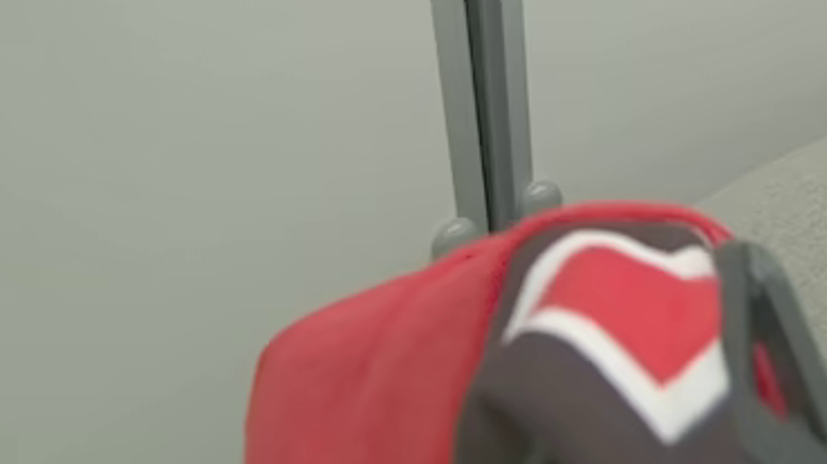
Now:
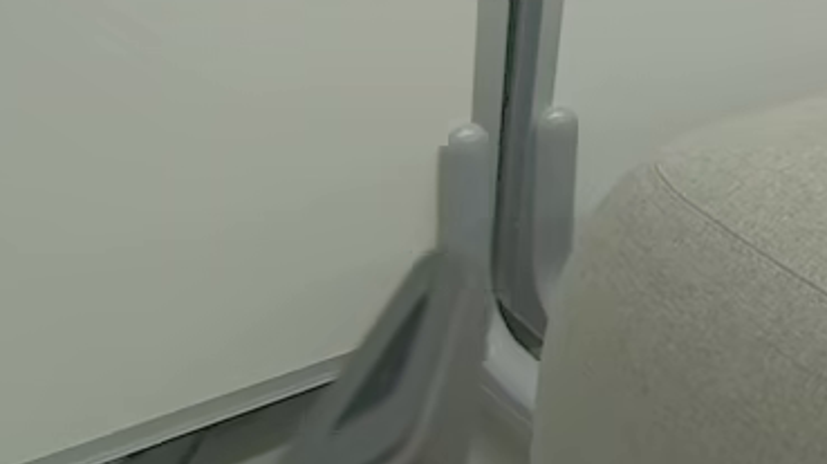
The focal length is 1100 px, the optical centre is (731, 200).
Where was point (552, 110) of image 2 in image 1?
[534, 187]
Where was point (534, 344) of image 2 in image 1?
hidden
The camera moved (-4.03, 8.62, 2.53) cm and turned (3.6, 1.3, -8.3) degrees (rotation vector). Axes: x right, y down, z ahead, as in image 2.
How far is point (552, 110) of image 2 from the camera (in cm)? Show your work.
Same point in image 1: (534, 187)
Lens distortion: small
With the camera's turn undone = (534, 187) rotated by (-3.6, -1.3, 8.3) degrees = (507, 226)
Disparity in y = 226 - 110 = 116 px
Pixels from centre = 226 - 200 = 26 px
Depth = (focal length * move down - pixels from centre * move ahead) / disparity = (1100 * 8.62 - 26 * 2.53) / 116 = (9482 - 65.78) / 116 = 9416.22 / 116 = 81.2 cm
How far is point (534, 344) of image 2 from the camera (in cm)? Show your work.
Same point in image 1: hidden, so can't triangulate
Depth ~ 86.1 cm
